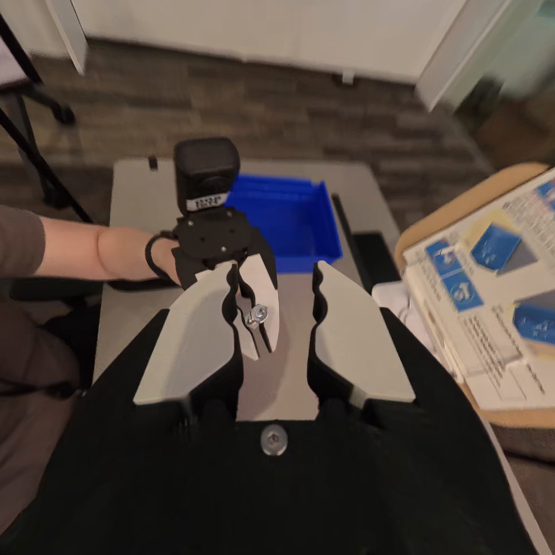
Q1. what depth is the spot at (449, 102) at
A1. 273.2 cm

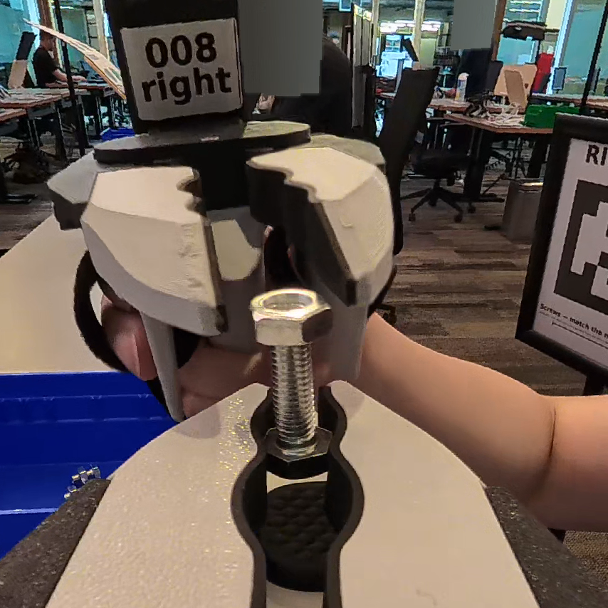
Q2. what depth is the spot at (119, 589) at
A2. 6.9 cm

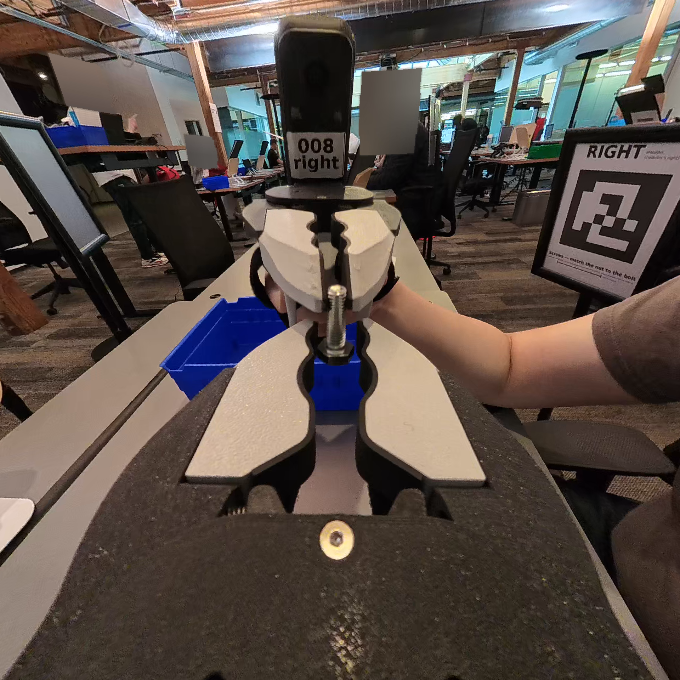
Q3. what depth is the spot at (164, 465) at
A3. 6.4 cm

